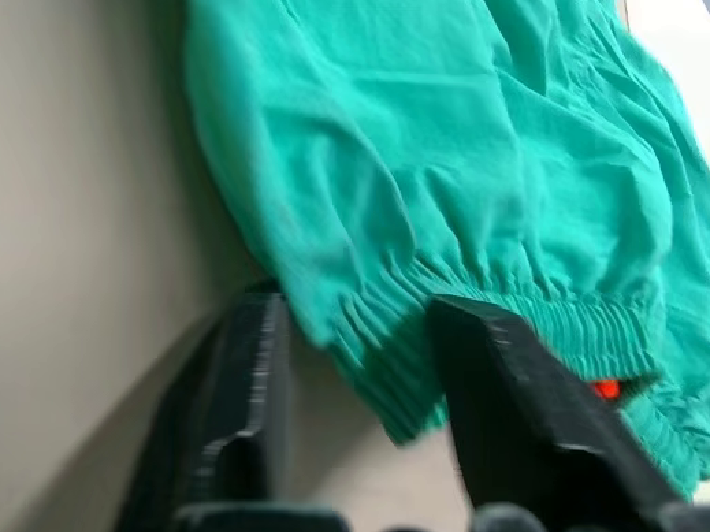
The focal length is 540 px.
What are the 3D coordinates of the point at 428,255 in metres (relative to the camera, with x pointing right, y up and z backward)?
(0.015, 0.002, -0.112)

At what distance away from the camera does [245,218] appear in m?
0.093

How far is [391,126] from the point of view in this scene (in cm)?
12.2

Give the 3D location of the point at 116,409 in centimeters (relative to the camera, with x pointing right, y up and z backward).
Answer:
(-3.9, -2.4, -8.7)

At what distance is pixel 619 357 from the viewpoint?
14.1 centimetres

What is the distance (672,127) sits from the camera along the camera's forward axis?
0.790ft

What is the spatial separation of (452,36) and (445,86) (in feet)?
0.055

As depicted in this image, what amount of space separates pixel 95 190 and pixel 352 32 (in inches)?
2.70

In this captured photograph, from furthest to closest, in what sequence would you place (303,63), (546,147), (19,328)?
(546,147), (303,63), (19,328)

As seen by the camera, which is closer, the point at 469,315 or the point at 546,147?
the point at 469,315

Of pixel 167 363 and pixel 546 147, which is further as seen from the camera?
pixel 546 147

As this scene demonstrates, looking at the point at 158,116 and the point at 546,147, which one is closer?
the point at 158,116

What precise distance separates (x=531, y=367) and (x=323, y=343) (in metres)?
0.036

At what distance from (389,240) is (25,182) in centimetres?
6.5

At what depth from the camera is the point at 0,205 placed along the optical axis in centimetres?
8.2

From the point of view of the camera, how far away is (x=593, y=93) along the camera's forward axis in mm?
203

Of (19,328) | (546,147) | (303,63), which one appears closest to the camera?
(19,328)

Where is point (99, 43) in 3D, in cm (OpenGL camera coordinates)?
(-4.8, 4.2, -9.9)

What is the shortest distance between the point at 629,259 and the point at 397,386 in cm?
9.8

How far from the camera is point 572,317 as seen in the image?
0.443 feet

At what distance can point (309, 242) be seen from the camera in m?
0.094

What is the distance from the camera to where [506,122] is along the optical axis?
0.140m

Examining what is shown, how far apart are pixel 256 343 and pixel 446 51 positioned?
9.7 cm
